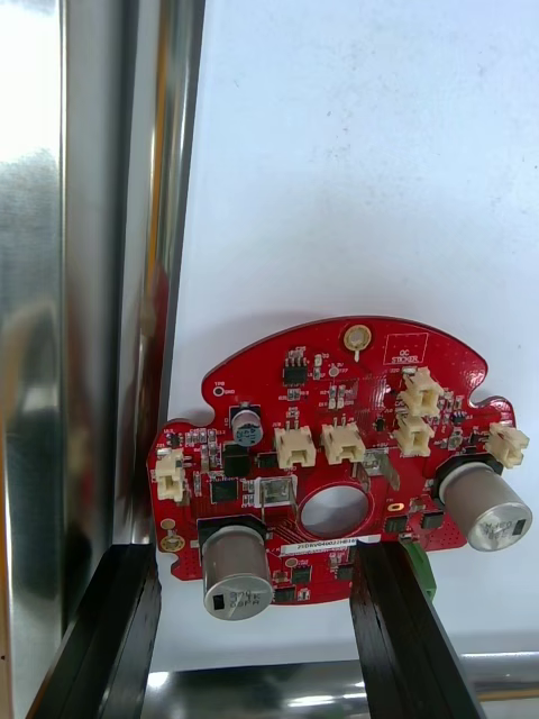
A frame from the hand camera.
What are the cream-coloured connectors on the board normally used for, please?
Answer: Plugging in wires or cables
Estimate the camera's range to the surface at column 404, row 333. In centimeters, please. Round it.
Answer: Depth: 9 cm.
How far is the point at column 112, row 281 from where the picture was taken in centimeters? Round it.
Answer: 8 cm.
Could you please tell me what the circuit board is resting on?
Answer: A flat white surface
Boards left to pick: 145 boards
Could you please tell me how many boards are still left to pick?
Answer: 145 boards
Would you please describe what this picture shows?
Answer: A red circuit board with cream connectors and silver cylindrical capacitors lies on a white surface edged with shiny metal, with two dark gripper fingers reaching in from the bottom.
